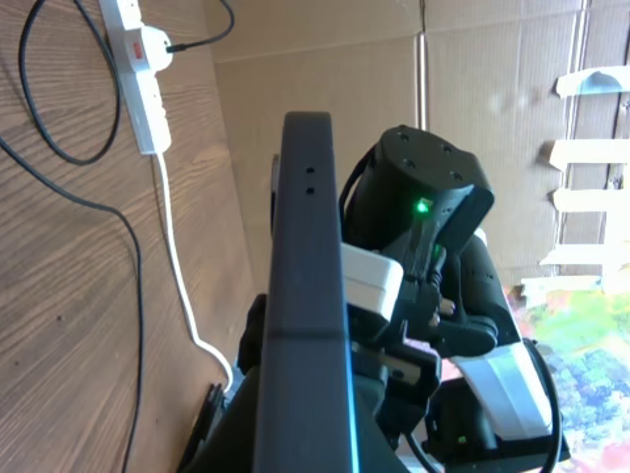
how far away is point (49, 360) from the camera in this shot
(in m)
0.351 meters
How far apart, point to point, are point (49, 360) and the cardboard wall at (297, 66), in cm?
75.8 centimeters
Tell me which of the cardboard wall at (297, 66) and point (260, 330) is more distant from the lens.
The cardboard wall at (297, 66)
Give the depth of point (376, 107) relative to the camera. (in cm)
93.4 centimeters
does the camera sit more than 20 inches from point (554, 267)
Yep
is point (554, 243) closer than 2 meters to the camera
Yep
